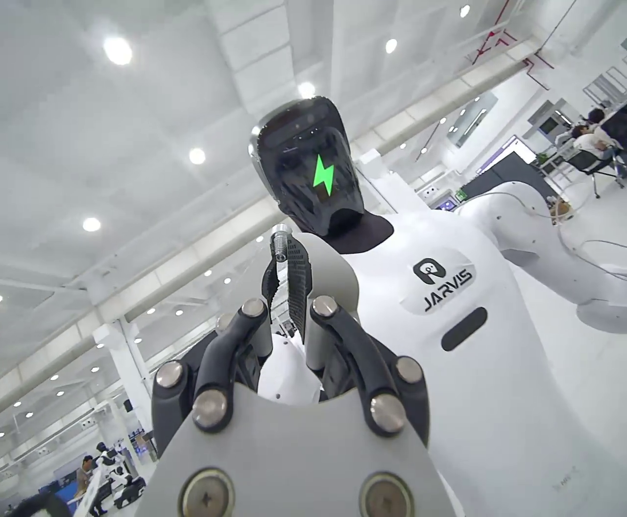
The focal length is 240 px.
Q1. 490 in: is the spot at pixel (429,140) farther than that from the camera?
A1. nope

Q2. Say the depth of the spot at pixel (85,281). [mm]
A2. about 4510 mm

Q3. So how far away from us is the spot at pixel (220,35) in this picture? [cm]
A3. about 258.6 cm

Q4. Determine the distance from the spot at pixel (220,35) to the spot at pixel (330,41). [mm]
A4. about 1581 mm

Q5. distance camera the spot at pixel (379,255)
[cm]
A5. about 32.4 cm

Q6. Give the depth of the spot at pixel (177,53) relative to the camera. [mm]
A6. about 2549 mm

